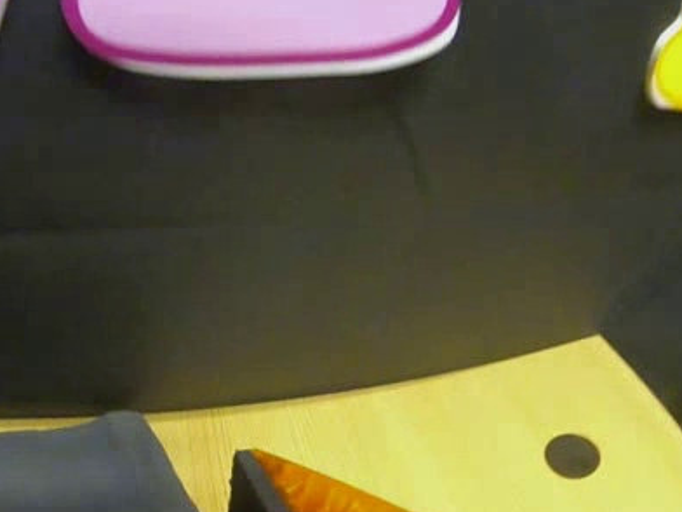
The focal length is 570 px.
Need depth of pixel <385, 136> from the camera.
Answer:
282 millimetres
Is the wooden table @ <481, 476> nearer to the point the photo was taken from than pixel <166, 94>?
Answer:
no
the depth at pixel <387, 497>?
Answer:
377 millimetres
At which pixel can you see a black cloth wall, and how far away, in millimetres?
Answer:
<80, 267>, 278 millimetres
